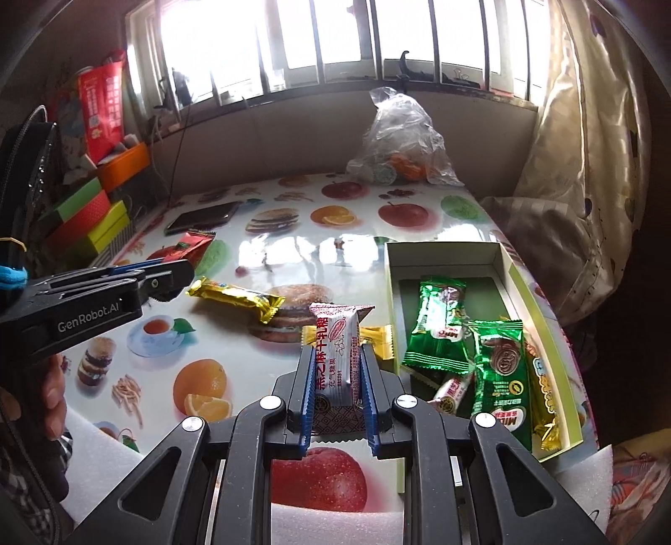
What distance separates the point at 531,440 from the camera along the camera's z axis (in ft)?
0.38

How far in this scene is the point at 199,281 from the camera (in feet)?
1.00

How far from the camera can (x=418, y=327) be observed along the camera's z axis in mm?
208

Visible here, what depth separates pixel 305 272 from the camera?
1.042 feet

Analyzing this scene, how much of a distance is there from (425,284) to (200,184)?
2.169 ft

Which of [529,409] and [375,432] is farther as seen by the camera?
[529,409]

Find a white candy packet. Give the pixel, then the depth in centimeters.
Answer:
(341, 331), 11.6 centimeters

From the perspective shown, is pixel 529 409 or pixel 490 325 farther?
pixel 490 325

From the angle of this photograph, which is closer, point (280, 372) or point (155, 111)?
point (280, 372)

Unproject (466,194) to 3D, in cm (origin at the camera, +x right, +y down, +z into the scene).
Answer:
(26.0, -18.0, 44.0)

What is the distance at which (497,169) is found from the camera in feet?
1.79

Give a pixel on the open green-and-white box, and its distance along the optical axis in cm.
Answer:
[445, 254], 28.2 cm

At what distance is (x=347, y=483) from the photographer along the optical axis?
147mm

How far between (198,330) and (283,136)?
0.51m

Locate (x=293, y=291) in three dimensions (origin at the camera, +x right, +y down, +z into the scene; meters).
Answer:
(-0.047, 0.007, 0.296)

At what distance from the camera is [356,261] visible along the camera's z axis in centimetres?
32.2

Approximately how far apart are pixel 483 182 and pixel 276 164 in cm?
55.6

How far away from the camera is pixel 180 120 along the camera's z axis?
51.9 centimetres

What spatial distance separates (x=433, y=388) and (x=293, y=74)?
2.275 ft
